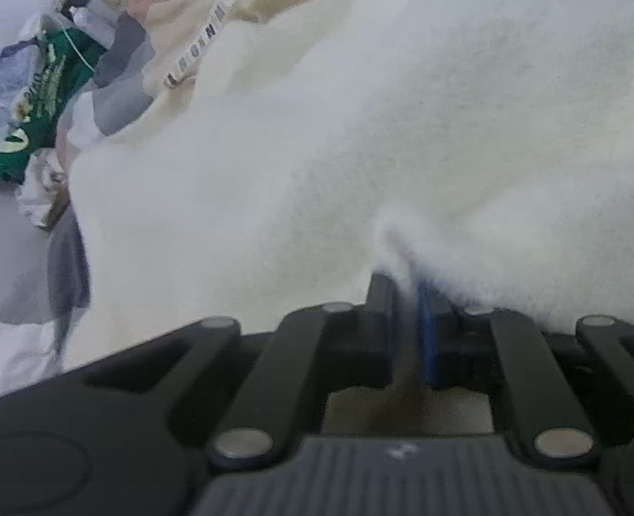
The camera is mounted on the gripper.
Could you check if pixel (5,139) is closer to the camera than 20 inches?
No.
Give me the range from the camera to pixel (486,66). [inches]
Approximately 5.4 inches.
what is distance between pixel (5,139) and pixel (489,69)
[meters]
Approximately 1.353 meters.
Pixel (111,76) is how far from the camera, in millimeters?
Approximately 879 millimeters.
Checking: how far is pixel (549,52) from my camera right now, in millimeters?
Approximately 130 millimeters.
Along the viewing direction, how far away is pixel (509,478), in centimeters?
Approximately 5.4 centimeters.
